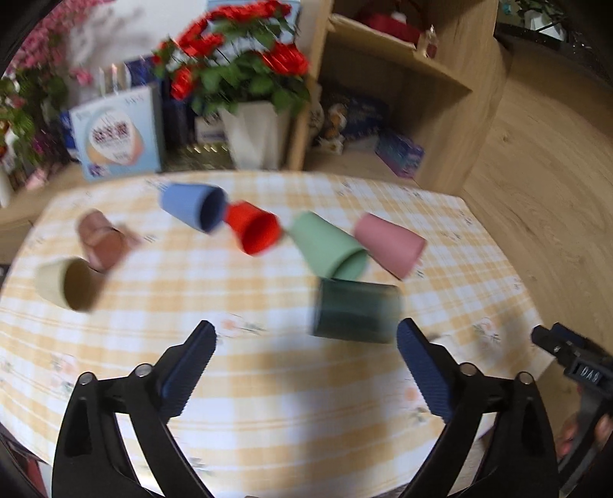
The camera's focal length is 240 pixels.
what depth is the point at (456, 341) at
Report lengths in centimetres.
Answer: ~27.8 cm
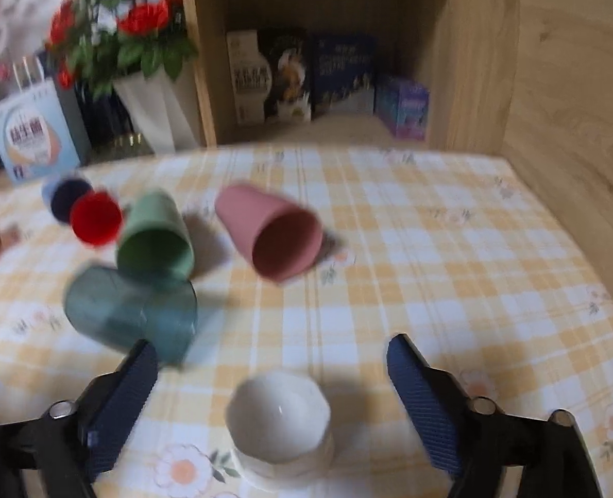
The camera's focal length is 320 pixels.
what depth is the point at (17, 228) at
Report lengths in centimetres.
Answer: ~36.2 cm
